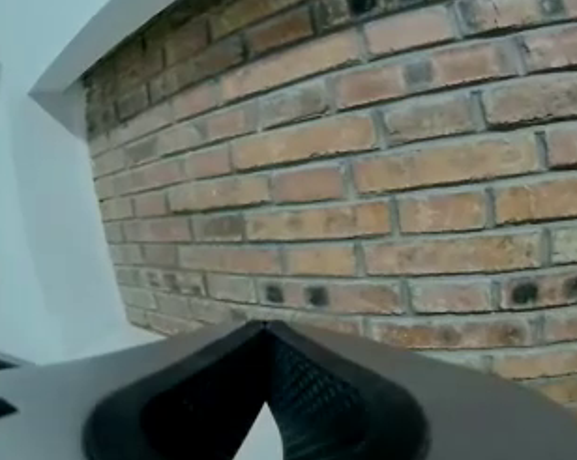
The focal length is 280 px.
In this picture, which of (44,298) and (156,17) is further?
(44,298)

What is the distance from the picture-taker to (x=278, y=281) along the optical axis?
1.532 feet

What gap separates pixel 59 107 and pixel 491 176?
3.014 feet

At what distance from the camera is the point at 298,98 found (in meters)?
0.37

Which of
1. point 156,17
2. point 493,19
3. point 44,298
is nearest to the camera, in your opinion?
point 493,19

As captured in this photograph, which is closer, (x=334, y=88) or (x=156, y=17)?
(x=334, y=88)

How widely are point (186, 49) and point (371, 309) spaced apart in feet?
1.77

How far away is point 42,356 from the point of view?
1.771ft

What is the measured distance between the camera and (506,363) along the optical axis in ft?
1.11

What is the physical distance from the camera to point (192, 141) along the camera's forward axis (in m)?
0.47

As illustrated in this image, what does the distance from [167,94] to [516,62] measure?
1.831 feet

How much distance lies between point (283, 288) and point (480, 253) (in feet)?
0.96

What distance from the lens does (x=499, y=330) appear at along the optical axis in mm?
336

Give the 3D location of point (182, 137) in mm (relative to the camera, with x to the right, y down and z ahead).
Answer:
(-196, -169, 482)

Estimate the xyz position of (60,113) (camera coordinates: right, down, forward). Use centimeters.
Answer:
(-59.4, -28.9, 57.0)

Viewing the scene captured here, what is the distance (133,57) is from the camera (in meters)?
0.49

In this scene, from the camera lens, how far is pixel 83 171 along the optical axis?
635mm

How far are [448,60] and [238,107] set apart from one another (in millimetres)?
309

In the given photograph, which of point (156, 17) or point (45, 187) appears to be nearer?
point (156, 17)

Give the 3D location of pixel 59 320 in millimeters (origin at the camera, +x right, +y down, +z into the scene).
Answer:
(-563, 244, 581)

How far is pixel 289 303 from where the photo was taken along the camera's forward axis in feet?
1.54

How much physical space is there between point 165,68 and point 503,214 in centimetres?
60.1

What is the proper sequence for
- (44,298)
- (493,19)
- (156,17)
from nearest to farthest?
(493,19)
(156,17)
(44,298)
